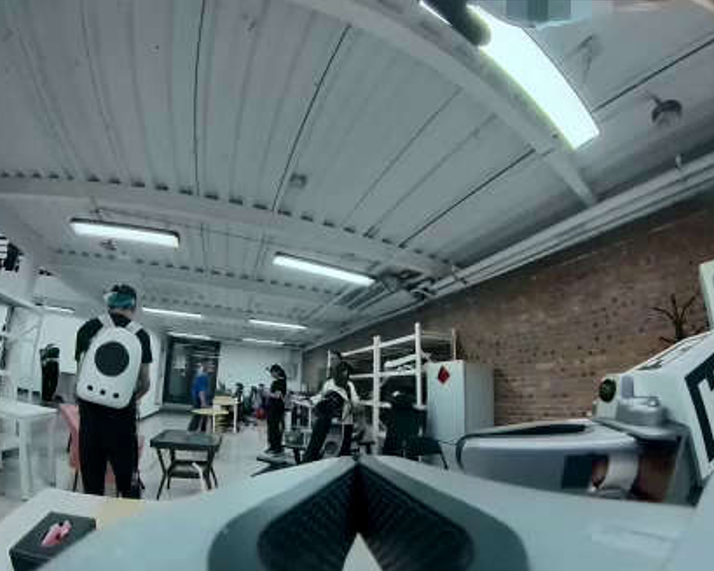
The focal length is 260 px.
Determine whether pixel (x=205, y=229) is positioned at a distance of less than 690 cm from the camera. Answer: Yes
Determine whether pixel (x=550, y=201) is positioned at a distance of less than 150 cm from the camera. Answer: No
Determine whether pixel (x=400, y=201) is positioned at a distance of less than 560 cm from the camera. Answer: Yes
Determine whether pixel (x=535, y=360) is positioned at a distance of less than 180 cm from the camera. Answer: No
Determine whether pixel (x=318, y=259) is positioned at a distance of less than 500 cm from the camera. Answer: Yes
Determine whether pixel (x=250, y=206) is positioned at a distance of less than 100 cm from the camera. Answer: No
Find the distance between pixel (x=400, y=201) and pixel (x=318, y=259). [cm] Leave out the unit. Answer: 148
How far away does pixel (x=418, y=288) sit from the point where this was shot, in cm? Leave out the unit. Answer: 364
